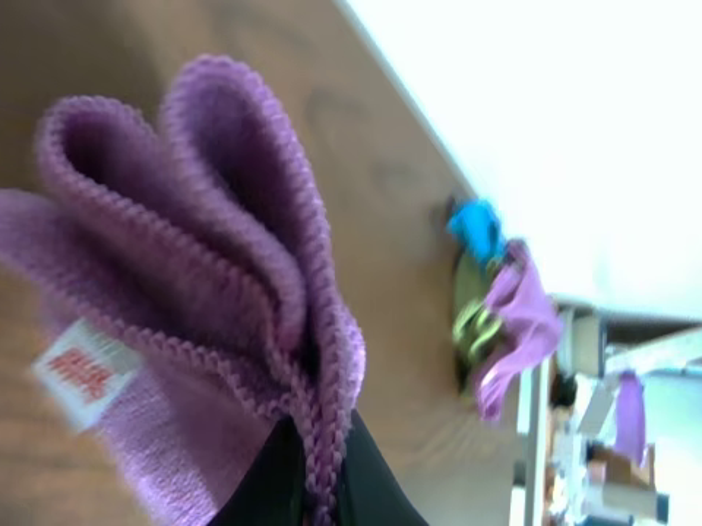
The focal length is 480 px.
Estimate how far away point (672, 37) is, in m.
0.402
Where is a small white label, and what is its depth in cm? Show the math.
Pixel: (85, 370)
Endpoints: (54, 341), (113, 398)
Apparent size = √((113 - 54)² + (398 - 341)²) = 82 px
Real size ≈ 3.1 cm
Distance = focal length × real size / apparent size = 480 × 3.1 / 82 = 18.1 cm
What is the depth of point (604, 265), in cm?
97.1
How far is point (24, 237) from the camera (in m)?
0.156
